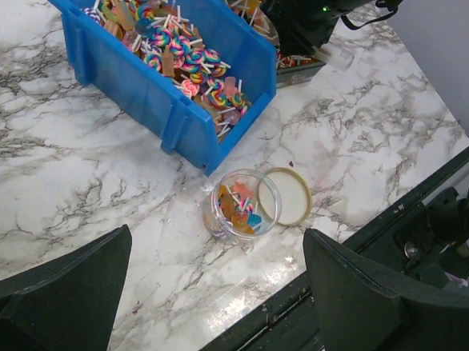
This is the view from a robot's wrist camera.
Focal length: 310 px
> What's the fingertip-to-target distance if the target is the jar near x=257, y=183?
0.299 m
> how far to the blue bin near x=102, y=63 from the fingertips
0.289 m
